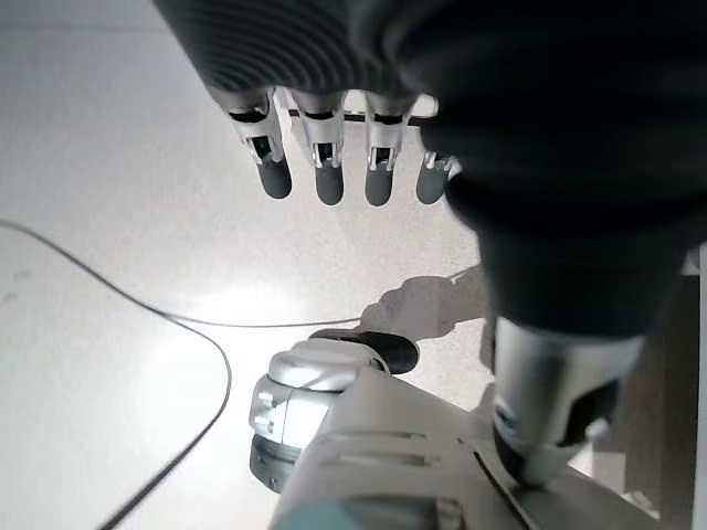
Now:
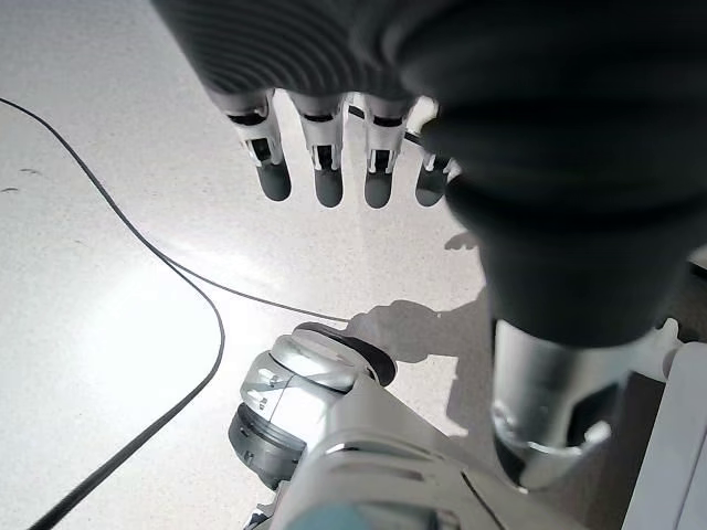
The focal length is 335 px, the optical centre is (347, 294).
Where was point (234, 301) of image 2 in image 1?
[237, 335]
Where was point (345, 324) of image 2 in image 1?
[356, 321]
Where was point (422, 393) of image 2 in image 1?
[452, 364]
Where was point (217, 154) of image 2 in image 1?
[181, 200]
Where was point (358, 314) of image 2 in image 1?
[368, 306]
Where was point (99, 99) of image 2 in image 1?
[61, 188]
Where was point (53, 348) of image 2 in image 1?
[92, 430]
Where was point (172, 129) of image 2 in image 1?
[134, 192]
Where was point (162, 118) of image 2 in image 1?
[122, 185]
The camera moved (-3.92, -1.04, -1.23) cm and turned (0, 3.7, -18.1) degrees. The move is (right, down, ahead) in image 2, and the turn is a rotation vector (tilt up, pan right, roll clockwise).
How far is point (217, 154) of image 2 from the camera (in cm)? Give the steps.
In image 1: (181, 200)
Lens distortion: small
With the camera's turn undone = (181, 200) rotated by (0, -3.7, 18.1) degrees = (193, 145)
Disparity in x = 193 - 217 = -24 px
Pixels from centre = 193 - 347 = -154 px
Depth = (focal length * move right - pixels from centre * move ahead) / disparity = (335 * (-3.92) - (-154) * (-1.23)) / (-24) = (-1313.2 - 189.42) / (-24) = -1502.62 / (-24) = 62.6 cm
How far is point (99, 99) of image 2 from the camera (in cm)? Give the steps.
In image 1: (61, 188)
Lens distortion: small
With the camera's turn undone = (61, 188) rotated by (0, -3.7, 18.1) degrees = (73, 90)
Disparity in x = 73 - 99 = -26 px
Pixels from centre = 73 - 347 = -274 px
Depth = (focal length * move right - pixels from centre * move ahead) / disparity = (335 * (-3.92) - (-274) * (-1.23)) / (-26) = (-1313.2 - 337.02) / (-26) = -1650.22 / (-26) = 63.5 cm
